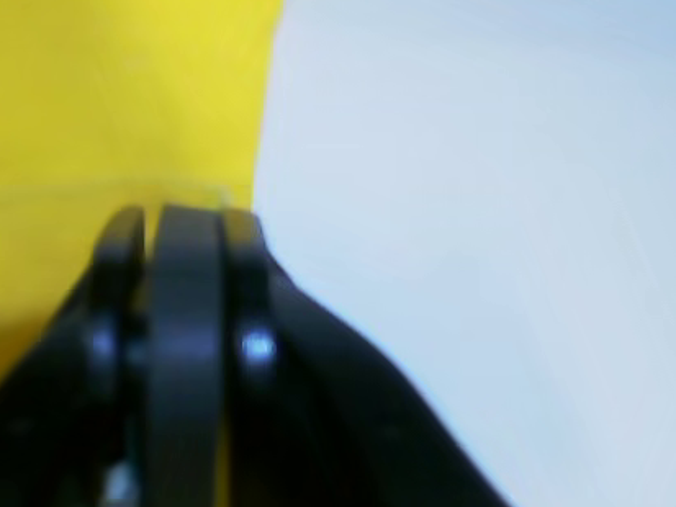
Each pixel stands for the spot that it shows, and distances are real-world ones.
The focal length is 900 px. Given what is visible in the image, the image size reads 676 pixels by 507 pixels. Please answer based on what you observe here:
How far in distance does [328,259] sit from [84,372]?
0.110 m

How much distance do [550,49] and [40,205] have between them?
0.117 meters

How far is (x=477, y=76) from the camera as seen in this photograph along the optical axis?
0.688 feet

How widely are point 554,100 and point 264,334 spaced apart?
137 mm

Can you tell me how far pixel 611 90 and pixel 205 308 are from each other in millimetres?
149

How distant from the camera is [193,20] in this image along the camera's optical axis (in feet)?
0.661

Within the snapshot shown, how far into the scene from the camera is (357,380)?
0.087m

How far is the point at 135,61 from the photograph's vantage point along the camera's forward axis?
196 millimetres

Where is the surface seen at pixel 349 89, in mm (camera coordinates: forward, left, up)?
(204, -1, 35)

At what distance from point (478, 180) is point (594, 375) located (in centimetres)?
4.8

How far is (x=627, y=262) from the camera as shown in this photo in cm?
20.4

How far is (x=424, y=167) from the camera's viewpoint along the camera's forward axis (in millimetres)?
202

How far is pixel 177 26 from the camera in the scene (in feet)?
0.657

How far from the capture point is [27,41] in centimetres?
19.3

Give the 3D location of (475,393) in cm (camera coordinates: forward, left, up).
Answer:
(19.0, -2.8, -2.9)

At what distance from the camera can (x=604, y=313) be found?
0.657 feet

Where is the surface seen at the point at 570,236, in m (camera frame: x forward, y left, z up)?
(0.204, -0.048, 0.003)
